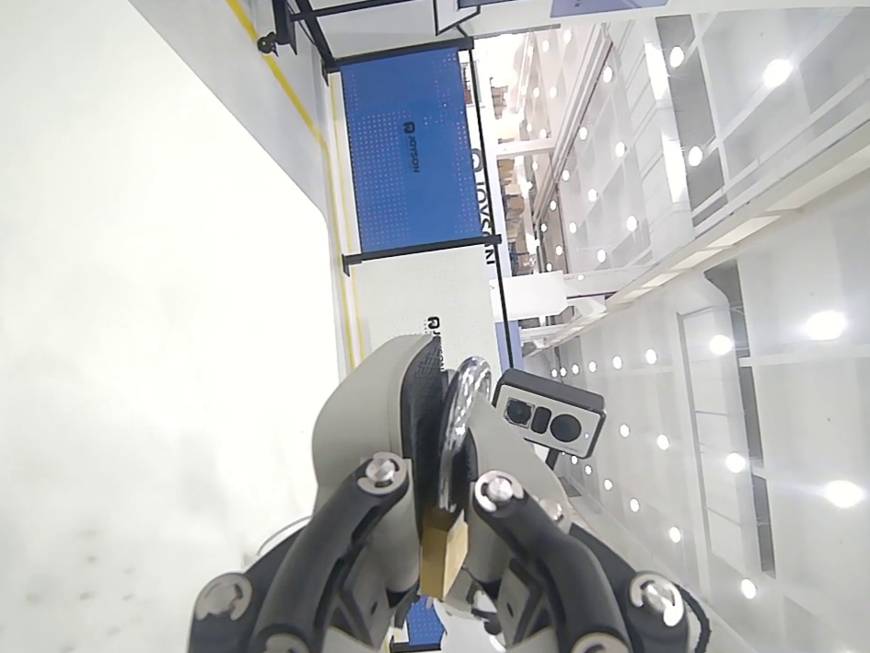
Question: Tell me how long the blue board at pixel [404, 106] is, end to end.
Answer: 1.29 metres

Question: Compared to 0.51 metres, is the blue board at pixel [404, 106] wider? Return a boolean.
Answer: True

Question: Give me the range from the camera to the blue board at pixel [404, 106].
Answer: 2.95 metres

